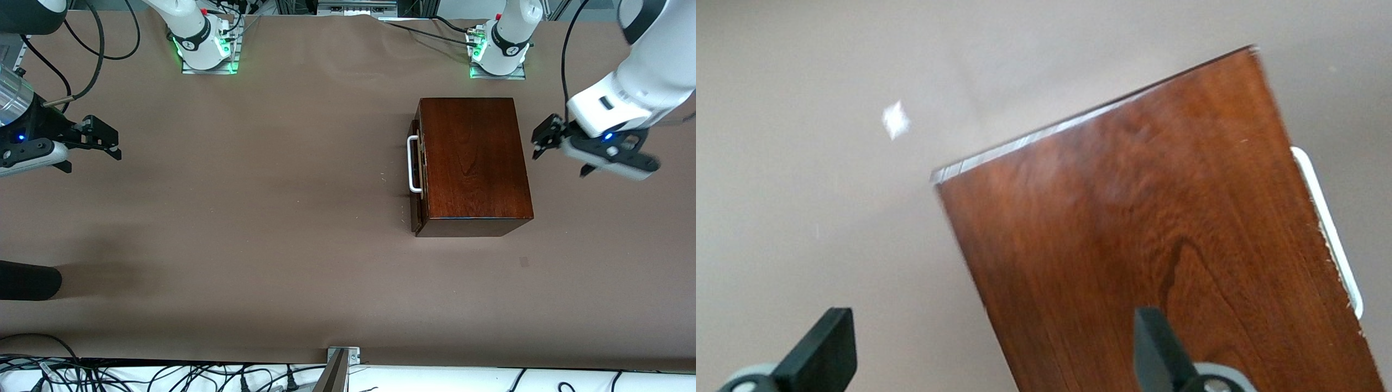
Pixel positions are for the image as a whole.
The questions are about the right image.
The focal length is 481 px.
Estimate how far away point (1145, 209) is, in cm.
35.4
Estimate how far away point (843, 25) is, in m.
0.568
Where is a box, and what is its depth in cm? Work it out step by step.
Pixel: (1157, 268)
Edge pixels: (1006, 360), (1323, 237)
Apparent size = sqrt((1323 - 1006)**2 + (360 - 237)**2) = 340 px
Physical size ~ 25.2 cm
Distance = focal length * physical size / apparent size = 481 * 25.2 / 340 = 35.7 cm
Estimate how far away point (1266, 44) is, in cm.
54.6
